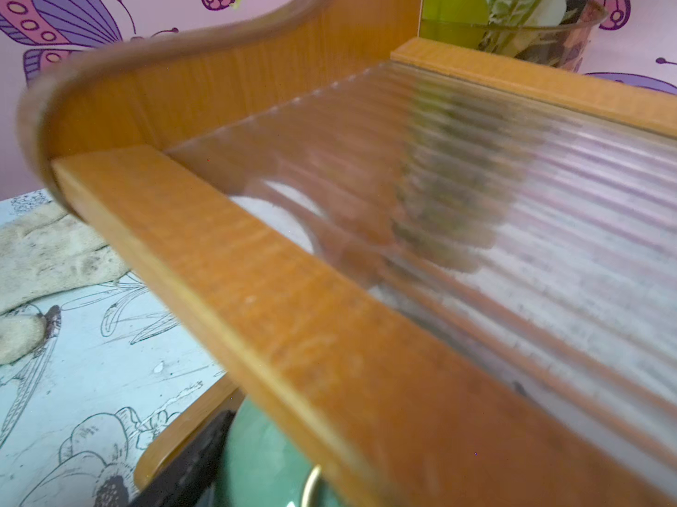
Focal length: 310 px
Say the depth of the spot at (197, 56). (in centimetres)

9.1 cm

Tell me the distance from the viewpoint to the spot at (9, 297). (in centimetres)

25.5 cm

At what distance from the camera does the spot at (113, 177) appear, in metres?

0.077 m

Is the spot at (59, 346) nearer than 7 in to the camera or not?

no

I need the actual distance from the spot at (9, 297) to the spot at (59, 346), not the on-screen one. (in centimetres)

6.4 cm

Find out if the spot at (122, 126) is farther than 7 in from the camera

no

